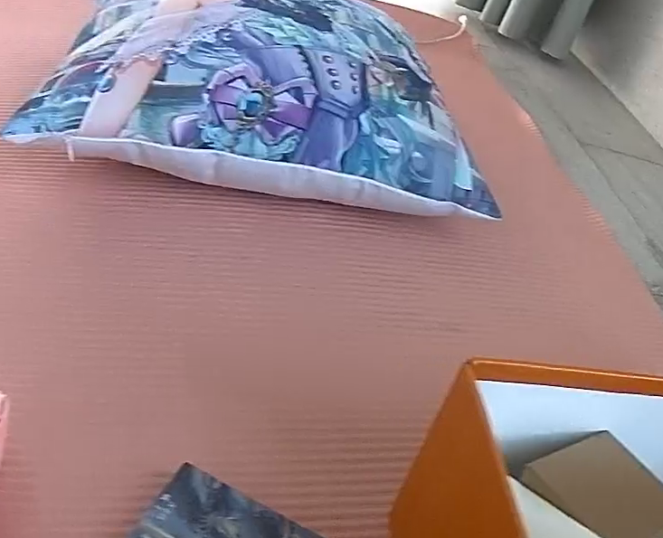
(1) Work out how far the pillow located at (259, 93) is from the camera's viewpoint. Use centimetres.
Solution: 44.6 centimetres from the camera.
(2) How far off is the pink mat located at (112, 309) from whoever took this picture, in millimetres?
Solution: It's 397 millimetres away.
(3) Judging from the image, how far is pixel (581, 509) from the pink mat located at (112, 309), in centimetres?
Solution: I get 28.8 centimetres.
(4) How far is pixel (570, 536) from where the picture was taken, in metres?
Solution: It's about 0.236 metres away.
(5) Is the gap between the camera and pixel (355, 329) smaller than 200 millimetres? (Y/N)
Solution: N
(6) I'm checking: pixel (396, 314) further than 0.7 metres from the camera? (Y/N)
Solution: N
